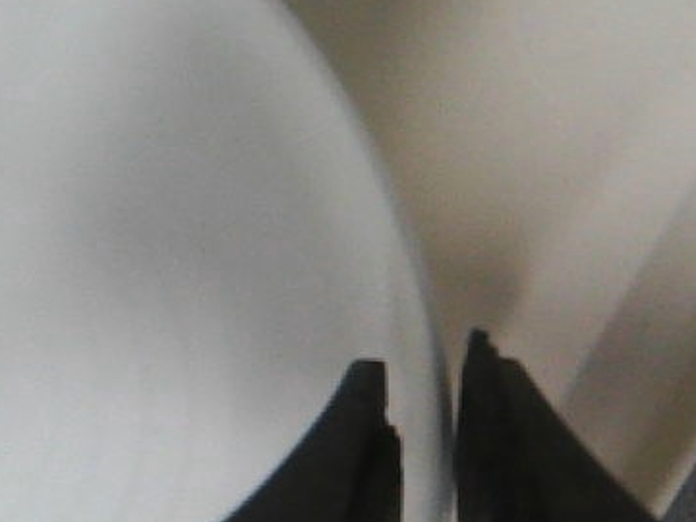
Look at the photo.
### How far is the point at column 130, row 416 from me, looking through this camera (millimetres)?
Roughly 160 mm.

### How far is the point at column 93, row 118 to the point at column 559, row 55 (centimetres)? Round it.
Roughly 7 cm.

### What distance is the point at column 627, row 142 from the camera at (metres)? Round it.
Roughly 0.14 m.

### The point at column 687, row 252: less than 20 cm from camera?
Yes.

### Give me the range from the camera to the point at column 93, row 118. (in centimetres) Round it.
Roughly 15 cm.

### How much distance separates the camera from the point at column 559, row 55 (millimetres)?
Roughly 137 mm.

